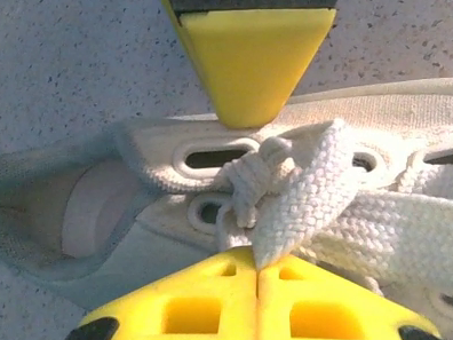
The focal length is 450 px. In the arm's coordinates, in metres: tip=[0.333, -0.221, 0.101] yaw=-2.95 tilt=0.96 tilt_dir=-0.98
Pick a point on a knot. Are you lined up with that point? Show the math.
Knot: pixel (255, 166)
Where the gripper would land if lowered straight down: (375, 284)
Gap right in the image: about -0.005 m
Gap up in the image: about 0.026 m
Image right, in the arm's axes = (cos(yaw), sin(yaw)) = (cos(-2.95), sin(-2.95)) = (-0.982, -0.190)
Image up, in the arm's axes = (-sin(yaw), cos(yaw)) = (0.190, -0.982)
Move = gap right * image right + gap up * image up = -0.005 * (-0.982, -0.190) + 0.026 * (0.190, -0.982) = (0.010, -0.025) m
New position = tip + move = (0.333, -0.221) + (0.010, -0.025) = (0.343, -0.246) m
Length of the move = sqrt(0.010^2 + (-0.025)^2) = 0.027 m
Lined up (within 0.02 m)? 0.027 >= 0.02, so no
